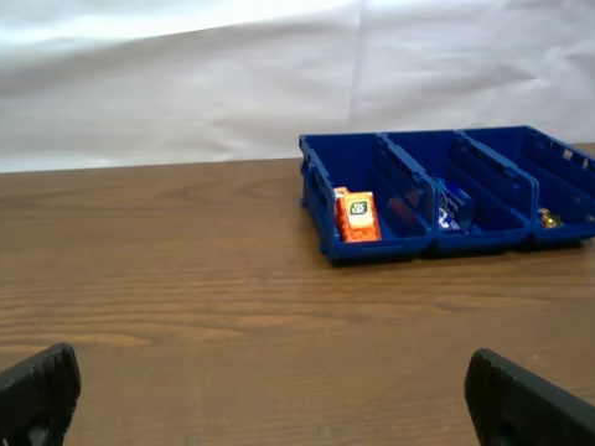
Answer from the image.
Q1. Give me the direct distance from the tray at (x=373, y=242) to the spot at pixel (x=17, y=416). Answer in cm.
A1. Around 33.2 cm

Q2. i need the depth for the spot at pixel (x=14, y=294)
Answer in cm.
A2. Around 34.3 cm

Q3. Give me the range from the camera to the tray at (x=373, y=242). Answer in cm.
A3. Around 38.2 cm

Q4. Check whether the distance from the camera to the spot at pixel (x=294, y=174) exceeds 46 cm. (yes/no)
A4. Yes

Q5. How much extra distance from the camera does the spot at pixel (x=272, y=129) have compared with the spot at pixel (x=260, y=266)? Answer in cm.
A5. Around 20.0 cm

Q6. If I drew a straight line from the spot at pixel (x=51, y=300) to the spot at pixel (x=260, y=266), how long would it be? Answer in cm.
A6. Around 19.3 cm

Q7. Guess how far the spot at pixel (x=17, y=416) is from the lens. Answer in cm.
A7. Around 7.5 cm

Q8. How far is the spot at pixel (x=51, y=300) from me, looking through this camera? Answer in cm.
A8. Around 34.0 cm

